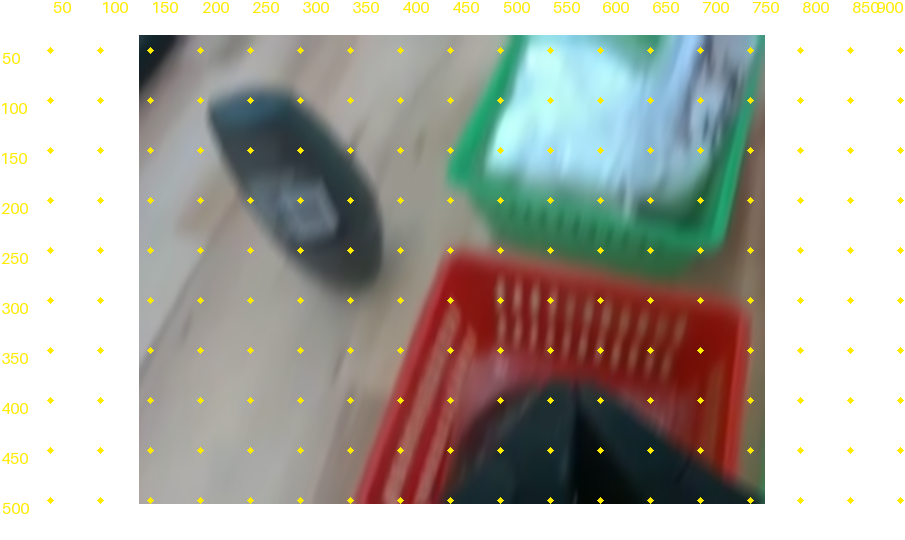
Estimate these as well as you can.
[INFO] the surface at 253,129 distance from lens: 202 millimetres
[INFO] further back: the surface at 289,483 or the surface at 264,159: The surface at 289,483
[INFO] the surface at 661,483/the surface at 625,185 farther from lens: The surface at 625,185
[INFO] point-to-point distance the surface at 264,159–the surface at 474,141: 85 millimetres
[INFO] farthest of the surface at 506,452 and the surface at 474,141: The surface at 474,141
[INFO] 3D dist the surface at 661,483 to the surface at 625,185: 176 millimetres
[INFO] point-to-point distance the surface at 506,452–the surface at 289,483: 201 millimetres
